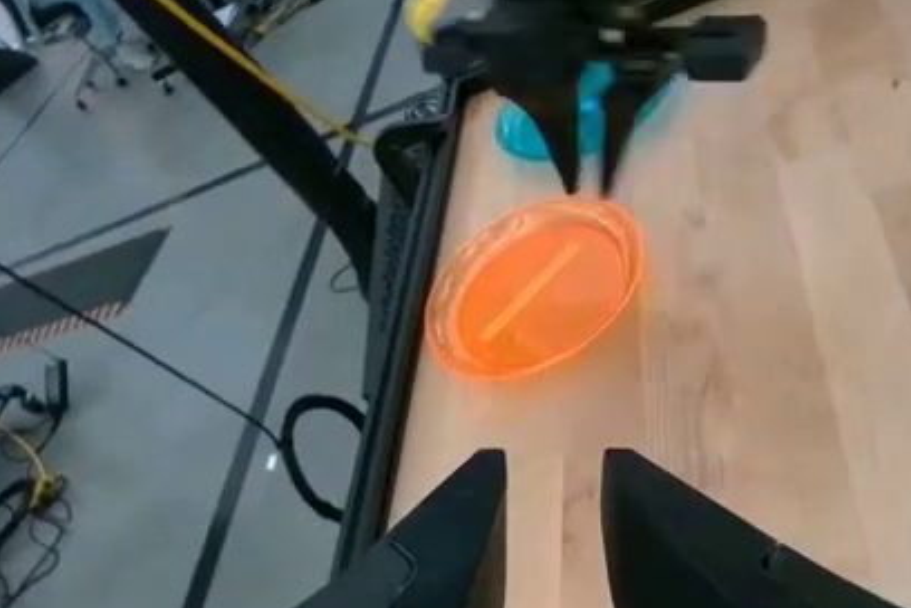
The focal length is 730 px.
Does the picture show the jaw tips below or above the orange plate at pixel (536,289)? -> below
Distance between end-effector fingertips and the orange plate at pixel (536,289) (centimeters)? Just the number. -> 39.7
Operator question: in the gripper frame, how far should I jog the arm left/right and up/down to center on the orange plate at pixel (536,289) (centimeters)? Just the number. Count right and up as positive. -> 1.6, -6.8
